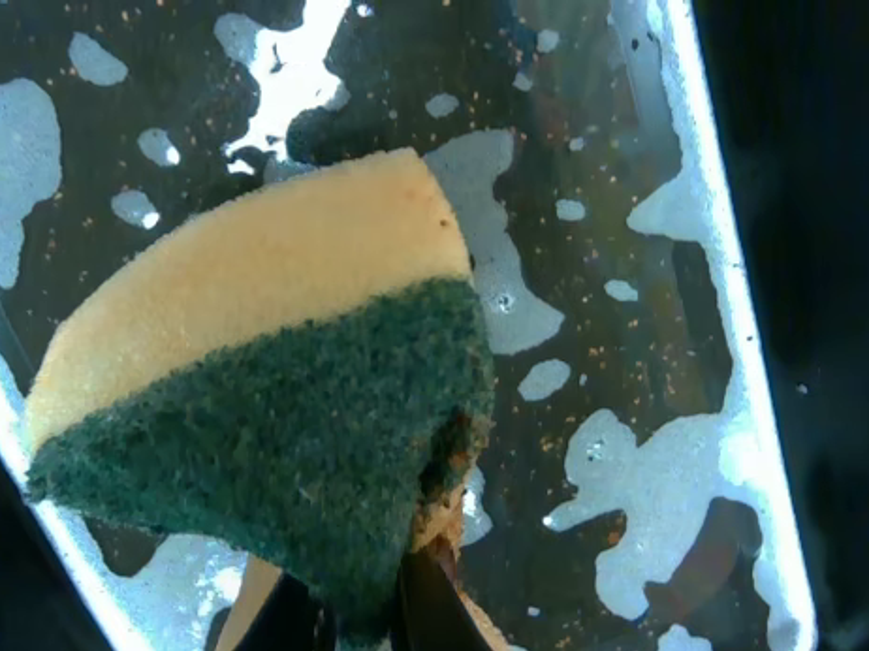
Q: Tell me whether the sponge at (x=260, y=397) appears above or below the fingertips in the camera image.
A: Above
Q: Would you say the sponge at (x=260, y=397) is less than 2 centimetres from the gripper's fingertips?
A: Nope
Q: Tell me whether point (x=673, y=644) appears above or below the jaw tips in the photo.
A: Below
